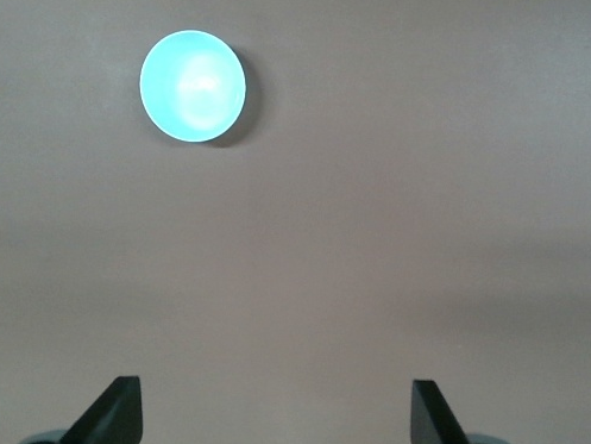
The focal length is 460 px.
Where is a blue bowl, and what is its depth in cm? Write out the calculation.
Location: (192, 86)
Edges: (153, 47), (233, 126)
Apparent span = √((233 - 153)² + (126 - 47)²) = 112 px
Physical span ≈ 12.4 cm
Distance from the camera = focal length × physical span / apparent span = 460 × 12.4 / 112 = 50.9 cm
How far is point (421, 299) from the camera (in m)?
0.584
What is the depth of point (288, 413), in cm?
62.5
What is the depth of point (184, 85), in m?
0.548
